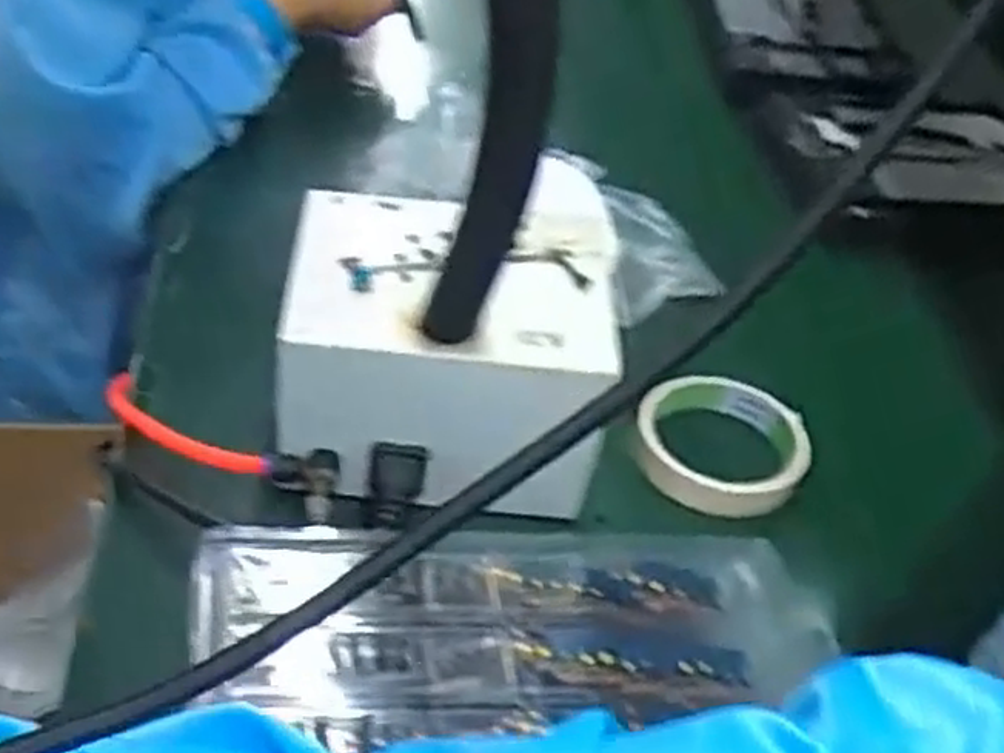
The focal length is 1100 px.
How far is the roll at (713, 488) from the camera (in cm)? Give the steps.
Opposite edges: (631, 447), (812, 447)
Actual size ≈ 10.0 cm
Size in pixels = 812 - 631 = 181 px
Depth = focal length * actual size / size in pixels = 1100 * 10.0 / 181 = 60.8 cm
